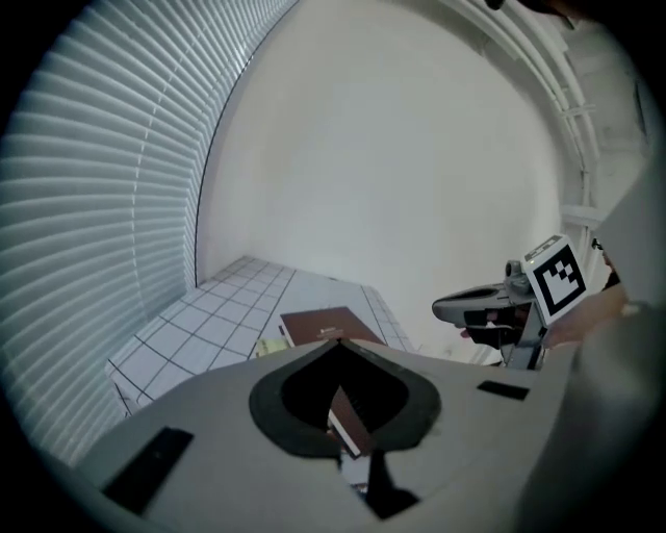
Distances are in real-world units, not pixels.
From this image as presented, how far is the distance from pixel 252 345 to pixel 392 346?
0.32 meters

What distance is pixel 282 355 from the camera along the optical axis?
0.08 m

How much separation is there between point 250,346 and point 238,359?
36 mm

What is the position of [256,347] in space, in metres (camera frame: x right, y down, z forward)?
(-0.140, 0.148, 0.250)

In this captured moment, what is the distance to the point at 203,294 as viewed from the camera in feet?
1.04

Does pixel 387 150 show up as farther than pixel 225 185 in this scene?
Yes

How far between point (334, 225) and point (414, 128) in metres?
0.57

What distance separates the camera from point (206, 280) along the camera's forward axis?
0.37 meters

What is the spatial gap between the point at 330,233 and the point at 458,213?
0.64 m

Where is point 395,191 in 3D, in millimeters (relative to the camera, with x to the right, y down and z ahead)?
(257, -310, 589)

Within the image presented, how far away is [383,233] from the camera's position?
2.095 ft

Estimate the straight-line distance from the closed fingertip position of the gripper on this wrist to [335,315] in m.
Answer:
0.21

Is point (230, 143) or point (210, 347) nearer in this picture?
point (210, 347)

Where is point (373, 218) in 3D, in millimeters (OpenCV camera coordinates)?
(160, -195, 616)

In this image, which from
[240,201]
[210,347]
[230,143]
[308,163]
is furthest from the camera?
[308,163]

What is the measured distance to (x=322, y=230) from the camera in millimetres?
616

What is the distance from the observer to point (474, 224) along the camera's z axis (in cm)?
65.8

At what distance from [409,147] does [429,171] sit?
136 millimetres

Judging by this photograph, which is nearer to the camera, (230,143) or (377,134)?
(230,143)

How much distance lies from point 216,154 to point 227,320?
15.09 inches

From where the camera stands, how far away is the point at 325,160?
53.6 centimetres

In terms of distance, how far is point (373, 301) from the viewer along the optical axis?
1.897ft

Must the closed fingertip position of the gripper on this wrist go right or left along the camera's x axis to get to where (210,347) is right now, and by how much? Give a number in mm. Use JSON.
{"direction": "left", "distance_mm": 217}

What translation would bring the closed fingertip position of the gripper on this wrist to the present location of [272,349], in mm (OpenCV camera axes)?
(-107, 80, 115)

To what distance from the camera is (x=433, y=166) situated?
22.09 inches

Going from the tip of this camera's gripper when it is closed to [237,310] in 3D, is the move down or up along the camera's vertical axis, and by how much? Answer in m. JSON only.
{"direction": "down", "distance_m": 0.049}

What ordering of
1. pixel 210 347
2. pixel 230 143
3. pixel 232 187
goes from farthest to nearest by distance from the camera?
pixel 232 187 > pixel 230 143 > pixel 210 347
